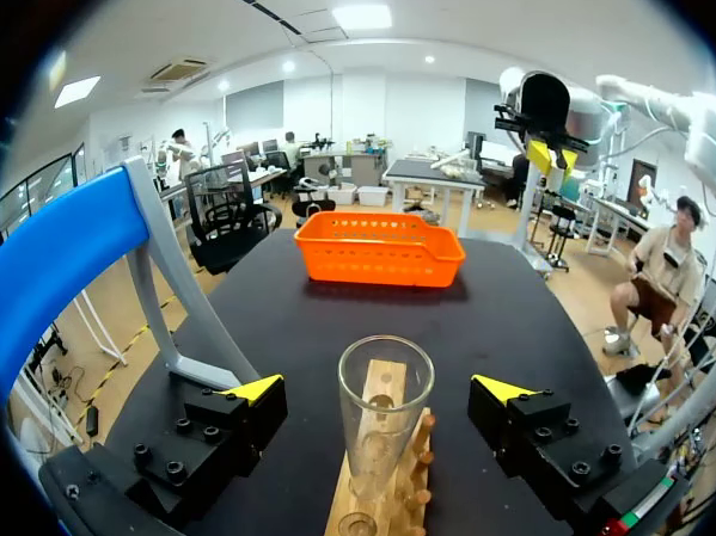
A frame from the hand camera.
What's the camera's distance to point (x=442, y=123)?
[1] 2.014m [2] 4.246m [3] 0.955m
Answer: 2
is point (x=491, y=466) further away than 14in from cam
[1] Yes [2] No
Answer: 2
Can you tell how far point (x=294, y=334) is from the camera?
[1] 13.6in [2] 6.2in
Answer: 1
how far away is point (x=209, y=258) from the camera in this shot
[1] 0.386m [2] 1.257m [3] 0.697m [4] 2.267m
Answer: 2
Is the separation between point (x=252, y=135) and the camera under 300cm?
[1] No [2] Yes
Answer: 1
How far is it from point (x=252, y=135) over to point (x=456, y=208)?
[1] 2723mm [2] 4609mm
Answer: 2
